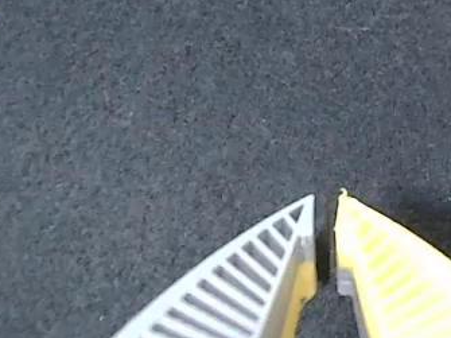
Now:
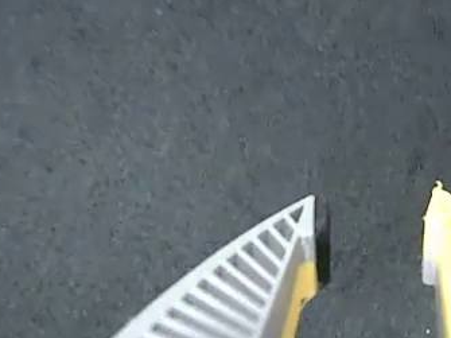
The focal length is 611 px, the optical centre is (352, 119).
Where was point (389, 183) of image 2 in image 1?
[429, 185]
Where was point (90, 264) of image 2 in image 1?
[12, 264]
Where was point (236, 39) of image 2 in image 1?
out of view
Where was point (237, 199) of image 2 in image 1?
[216, 192]
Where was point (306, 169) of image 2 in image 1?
[314, 156]
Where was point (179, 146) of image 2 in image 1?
[149, 113]
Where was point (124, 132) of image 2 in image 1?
[81, 90]
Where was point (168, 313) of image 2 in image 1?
on the gripper
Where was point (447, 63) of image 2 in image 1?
out of view
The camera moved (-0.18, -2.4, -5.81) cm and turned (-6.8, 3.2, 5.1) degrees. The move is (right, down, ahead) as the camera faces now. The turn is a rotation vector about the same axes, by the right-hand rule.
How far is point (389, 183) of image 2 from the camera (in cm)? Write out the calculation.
Match in image 1: (429, 185)
Lens distortion: small
With the camera's turn undone = (429, 185) rotated by (6.8, -3.2, -5.1) degrees = (397, 107)
Disparity in y = 107 - 183 = -76 px
Pixels from centre = 107 - 119 = -12 px
Depth = (focal length · move down - pixels from centre · move ahead) / disparity = (611 · (-2.4) - (-12) · (-5.81)) / (-76) = (-1466.4 - 69.72) / (-76) = -1536.12 / (-76) = 20.2 cm
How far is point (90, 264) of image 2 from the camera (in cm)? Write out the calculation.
Match in image 1: (12, 264)
Lens distortion: small
With the camera's turn undone = (12, 264) rotated by (6.8, -3.2, -5.1) degrees = (-14, 224)
Disparity in x = -14 - 90 = -104 px
Pixels from centre = -14 - 352 = -366 px
Depth = (focal length · move right - pixels from centre · move ahead) / disparity = (611 · (-0.18) - (-366) · (-5.81)) / (-104) = (-109.98 - 2126.46) / (-104) = -2236.44 / (-104) = 21.5 cm
